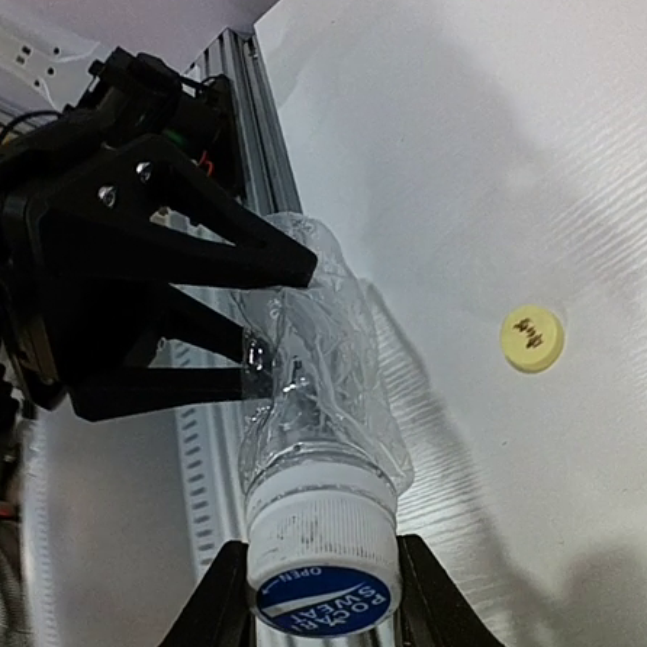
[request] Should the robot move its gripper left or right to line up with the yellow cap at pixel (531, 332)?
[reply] right
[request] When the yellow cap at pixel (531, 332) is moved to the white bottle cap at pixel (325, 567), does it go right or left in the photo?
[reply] left
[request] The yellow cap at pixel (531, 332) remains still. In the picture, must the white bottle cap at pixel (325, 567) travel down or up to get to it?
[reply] up
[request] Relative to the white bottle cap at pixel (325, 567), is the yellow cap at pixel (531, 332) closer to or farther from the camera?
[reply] farther
